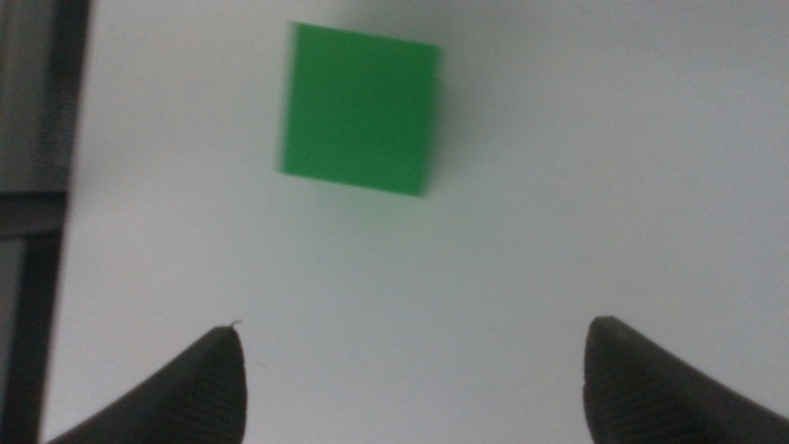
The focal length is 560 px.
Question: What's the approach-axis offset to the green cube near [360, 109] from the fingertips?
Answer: 3.4 inches

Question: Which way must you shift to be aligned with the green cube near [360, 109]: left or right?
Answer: Left

